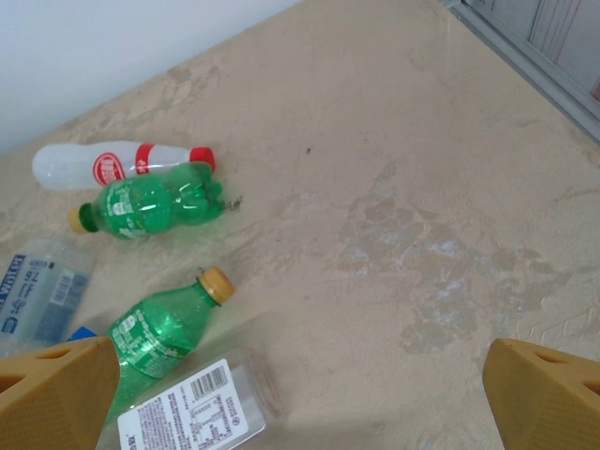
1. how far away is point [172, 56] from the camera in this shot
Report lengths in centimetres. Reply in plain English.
Its depth is about 52.3 cm.
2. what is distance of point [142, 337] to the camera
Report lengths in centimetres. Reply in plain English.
Somewhere near 27.2 cm.
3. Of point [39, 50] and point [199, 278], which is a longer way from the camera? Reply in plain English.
It's point [39, 50].
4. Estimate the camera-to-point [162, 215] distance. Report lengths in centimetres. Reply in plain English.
Point [162, 215] sits about 34.7 cm away.
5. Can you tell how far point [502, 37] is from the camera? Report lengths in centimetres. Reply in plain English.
It's 42.1 cm away.
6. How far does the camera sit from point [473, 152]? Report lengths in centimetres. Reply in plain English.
Its depth is about 33.4 cm.
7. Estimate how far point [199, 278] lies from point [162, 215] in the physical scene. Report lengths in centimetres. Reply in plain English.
About 8.3 cm apart.
